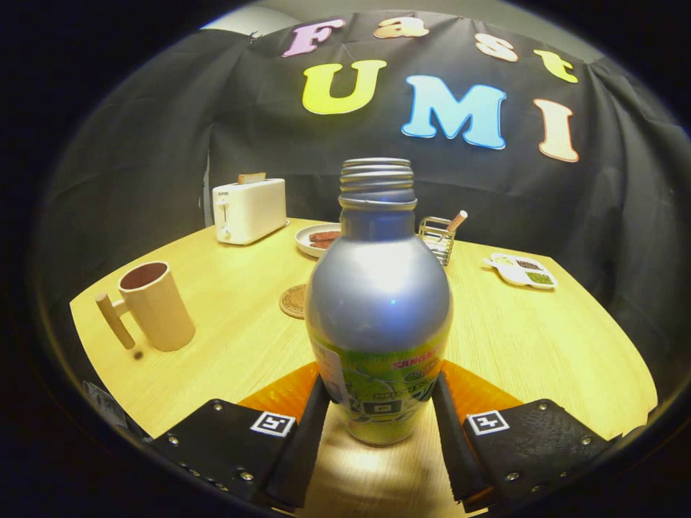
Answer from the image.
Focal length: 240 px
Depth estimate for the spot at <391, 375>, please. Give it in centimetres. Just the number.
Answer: 8.0
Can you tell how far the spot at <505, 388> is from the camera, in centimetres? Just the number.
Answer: 16.6
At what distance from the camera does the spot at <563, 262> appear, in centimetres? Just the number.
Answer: 52.9
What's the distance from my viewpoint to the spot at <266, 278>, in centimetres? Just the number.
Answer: 41.3
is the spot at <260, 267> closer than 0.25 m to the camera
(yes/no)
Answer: no
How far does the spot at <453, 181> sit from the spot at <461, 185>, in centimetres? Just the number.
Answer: 2.8
